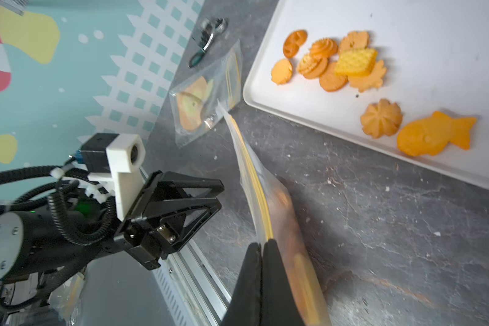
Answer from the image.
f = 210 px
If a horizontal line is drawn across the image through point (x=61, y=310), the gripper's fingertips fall above it.
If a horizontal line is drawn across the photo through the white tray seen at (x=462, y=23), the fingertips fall below it.
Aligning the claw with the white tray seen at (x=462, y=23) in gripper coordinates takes 0.216 m right and 0.095 m up.
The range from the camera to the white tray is 0.221 m.
